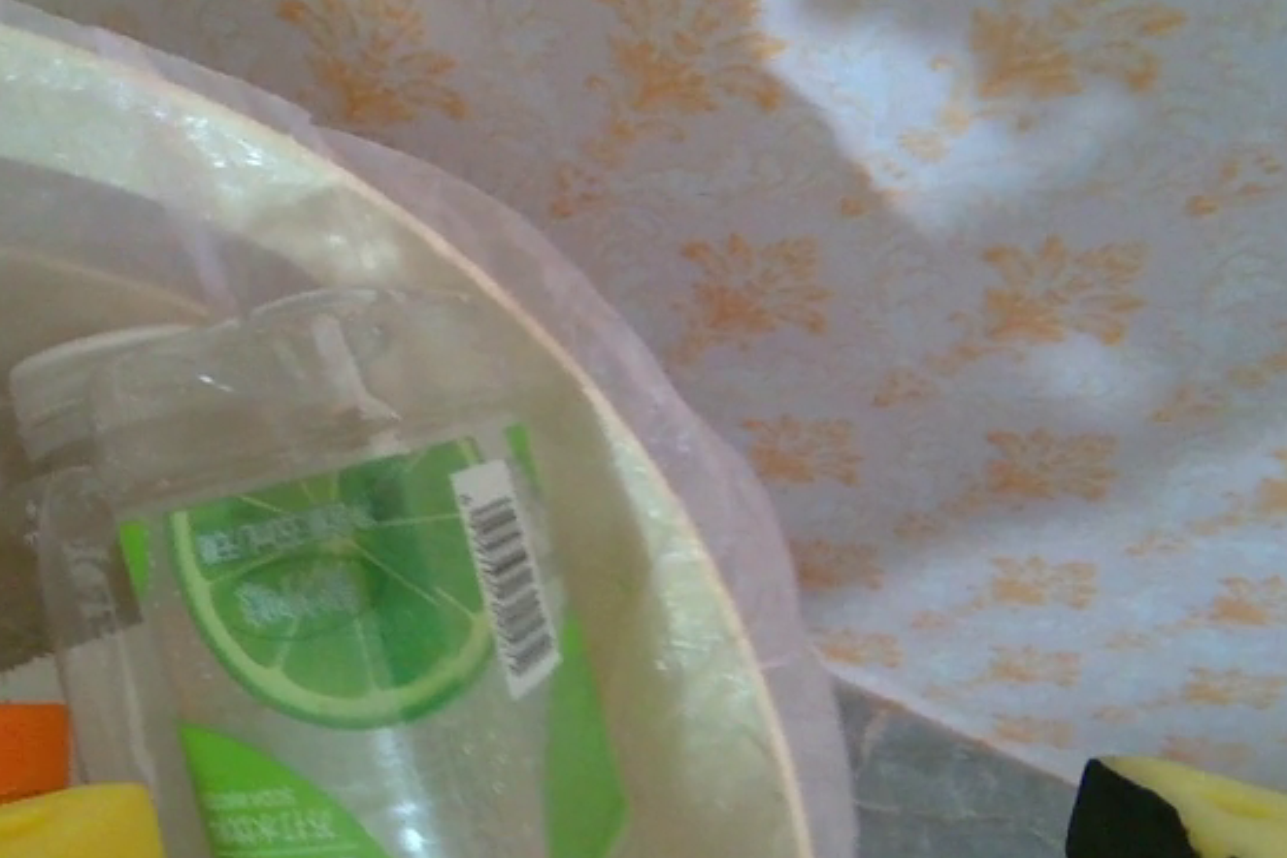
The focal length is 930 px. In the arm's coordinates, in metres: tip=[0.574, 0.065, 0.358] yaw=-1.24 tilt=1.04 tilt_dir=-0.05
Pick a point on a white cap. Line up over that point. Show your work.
White cap: pixel (48, 383)
Where the gripper would land: (445, 841)
Error right in the picture ≈ -0.066 m
Error up in the picture ≈ 0.080 m
Picture right, in the arm's axes = (cos(yaw), sin(yaw)) = (cos(-1.24), sin(-1.24)) = (0.325, -0.946)
Picture up, in the arm's axes = (-sin(yaw), cos(yaw)) = (0.946, 0.325)
Move = error right * picture right + error up * picture up = -0.066 * (0.325, -0.946) + 0.080 * (0.946, 0.325) = (0.054, 0.088) m
Goal = tip + move = (0.574, 0.065) + (0.054, 0.088) = (0.628, 0.153) m
Length of the move = sqrt(0.054^2 + 0.088^2) = 0.103 m
Lined up before the move (within 0.02 m)? 0.103 >= 0.02, so no
